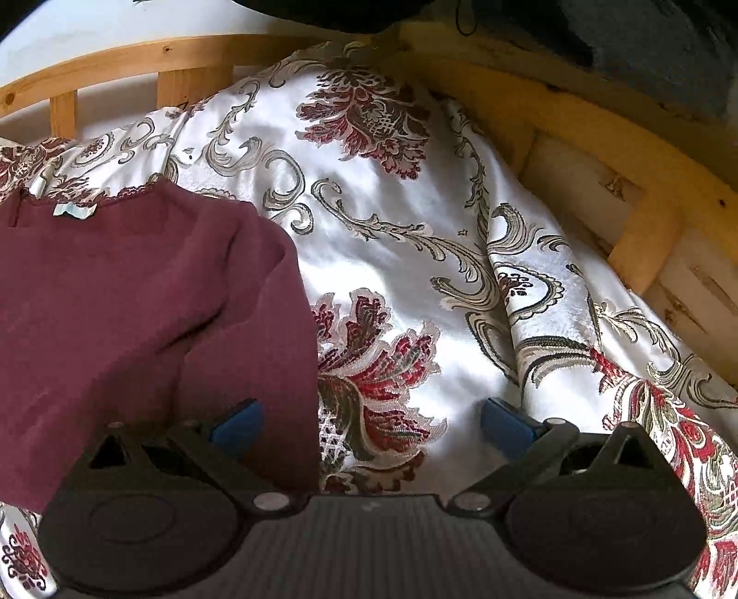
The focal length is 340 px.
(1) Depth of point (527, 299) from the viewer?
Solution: 6.7 in
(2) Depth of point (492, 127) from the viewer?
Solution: 13.0 in
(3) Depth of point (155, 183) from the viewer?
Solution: 9.7 in
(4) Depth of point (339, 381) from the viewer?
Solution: 6.8 in
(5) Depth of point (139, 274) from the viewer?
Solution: 8.0 in
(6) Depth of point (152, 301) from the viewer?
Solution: 7.5 in
